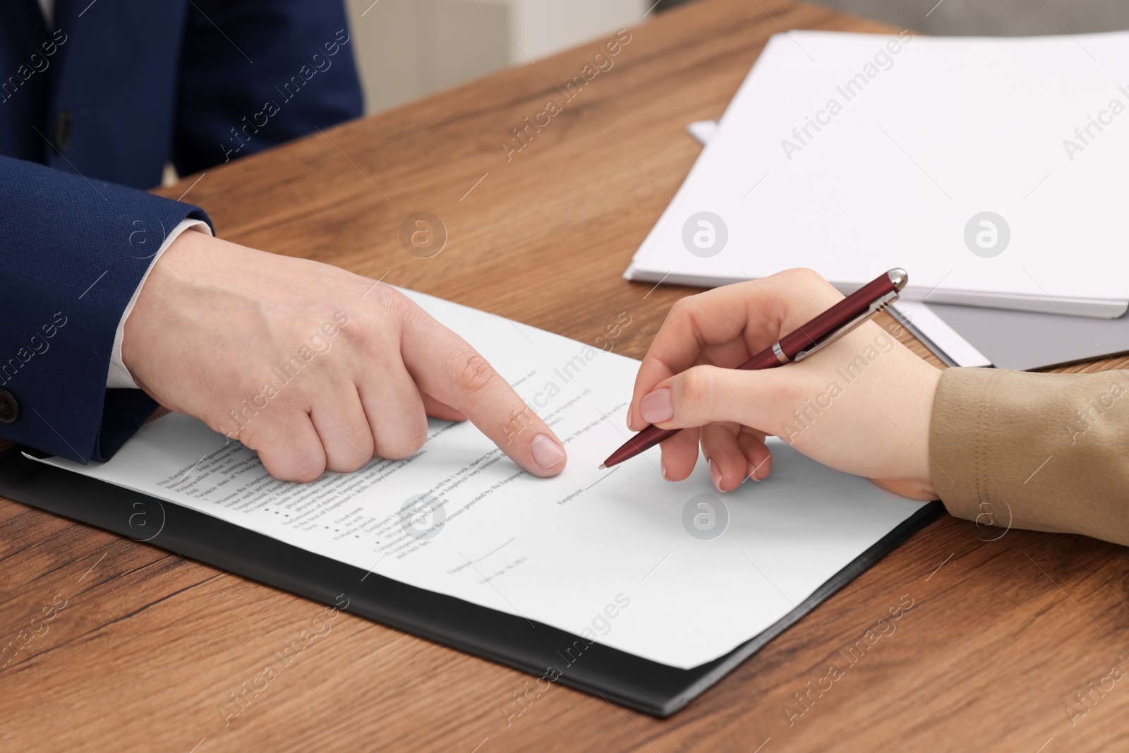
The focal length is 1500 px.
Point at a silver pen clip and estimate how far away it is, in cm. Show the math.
Pixel: (850, 324)
Endpoints: (795, 361), (897, 291)
Span in pixels = sqrt((897 - 795)^2 + (361 - 291)^2) = 124 px
Physical span ≈ 4.5 cm
Depth = focal length * physical span / span in pixels = 1500 * 4.5 / 124 = 54.4 cm
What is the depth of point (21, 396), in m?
0.618
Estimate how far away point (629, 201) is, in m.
0.771
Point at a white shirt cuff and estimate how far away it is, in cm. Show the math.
Pixel: (120, 335)
Endpoints: (106, 385), (185, 220)
Span in pixels = sqrt((185 - 106)^2 + (385 - 220)^2) = 183 px
Physical span ≈ 7.6 cm
Depth = focal length * physical span / span in pixels = 1500 * 7.6 / 183 = 62.3 cm
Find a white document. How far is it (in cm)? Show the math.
Pixel: (539, 521)
Endpoints: (44, 461), (918, 508)
Span in pixels = sqrt((918 - 44)^2 + (508 - 461)^2) = 875 px
Physical span ≈ 33.0 cm
Depth = focal length * physical span / span in pixels = 1500 * 33.0 / 875 = 56.6 cm
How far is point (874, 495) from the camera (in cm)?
56.8
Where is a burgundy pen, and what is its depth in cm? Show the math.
Pixel: (794, 346)
Endpoints: (602, 468), (907, 276)
Span in pixels = sqrt((907 - 602)^2 + (468 - 276)^2) = 360 px
Physical span ≈ 13.4 cm
Depth = focal length * physical span / span in pixels = 1500 * 13.4 / 360 = 55.8 cm
